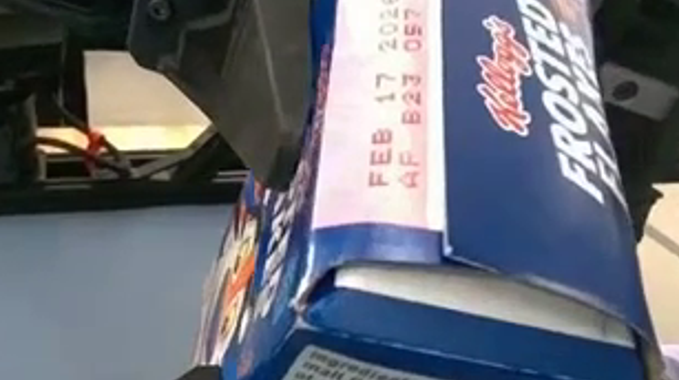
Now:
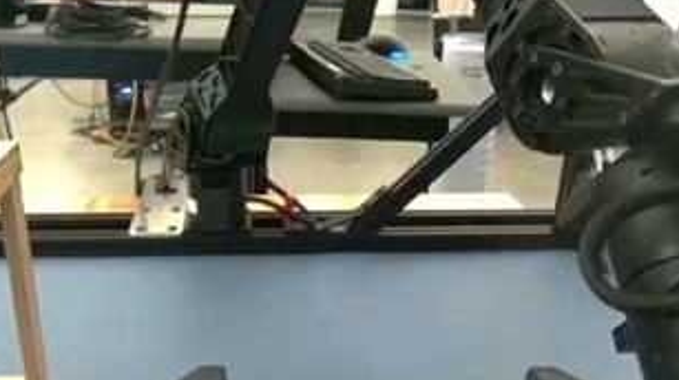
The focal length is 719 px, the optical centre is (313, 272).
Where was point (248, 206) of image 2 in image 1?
[40, 148]
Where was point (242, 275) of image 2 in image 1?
[33, 242]
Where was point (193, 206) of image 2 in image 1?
out of view
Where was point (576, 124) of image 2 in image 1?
moved
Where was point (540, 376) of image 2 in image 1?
on the gripper
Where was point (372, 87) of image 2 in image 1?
out of view
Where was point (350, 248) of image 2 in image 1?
[178, 198]
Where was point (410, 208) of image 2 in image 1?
hidden
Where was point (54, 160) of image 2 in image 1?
out of view
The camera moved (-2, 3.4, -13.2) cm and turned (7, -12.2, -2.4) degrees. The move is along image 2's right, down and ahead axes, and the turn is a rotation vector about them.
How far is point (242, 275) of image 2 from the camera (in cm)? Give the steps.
Same point in image 1: (33, 242)
Lens distortion: small
Without the rotation = (33, 242) rotated by (-7, 12.2, 2.4) degrees = (198, 322)
Parallax in y = 322 - 275 = 47 px
Pixels from centre = 322 - 272 = 50 px
Depth = (focal length · move down - pixels from centre · move ahead) / parallax = (719 · 3.4 - 50 · (-13.2)) / 47 = (2444.6 - (-660)) / 47 = 3104.6 / 47 = 66.1 cm
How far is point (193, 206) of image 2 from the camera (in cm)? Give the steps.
Same point in image 1: out of view, so can't triangulate
Estimated depth ≈ 70.2 cm
